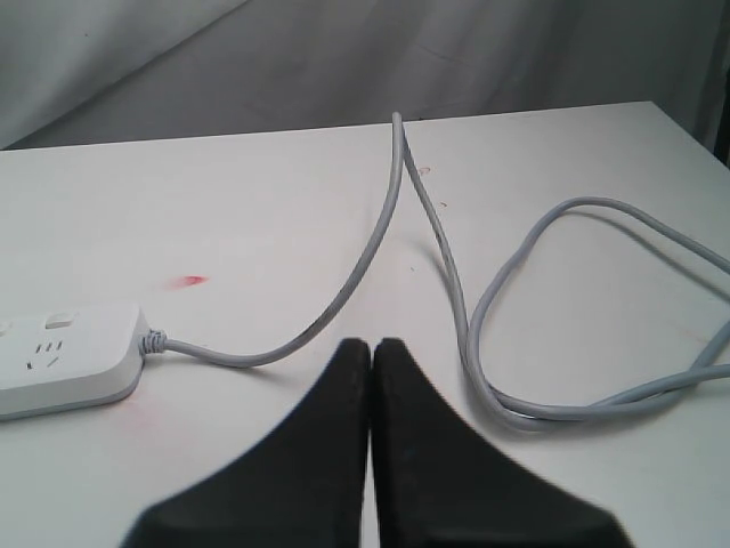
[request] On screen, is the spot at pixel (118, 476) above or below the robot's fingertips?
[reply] Below
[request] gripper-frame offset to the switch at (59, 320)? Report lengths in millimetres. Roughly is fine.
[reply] left: 197, down: 98, forward: 232
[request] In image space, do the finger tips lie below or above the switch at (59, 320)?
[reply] Below
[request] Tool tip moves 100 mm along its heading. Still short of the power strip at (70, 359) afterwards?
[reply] Yes
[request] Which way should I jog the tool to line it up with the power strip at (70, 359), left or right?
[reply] left
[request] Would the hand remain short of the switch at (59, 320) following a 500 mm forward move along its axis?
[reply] No
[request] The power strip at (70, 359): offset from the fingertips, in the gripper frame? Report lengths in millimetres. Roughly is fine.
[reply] left: 175, down: 105, forward: 197
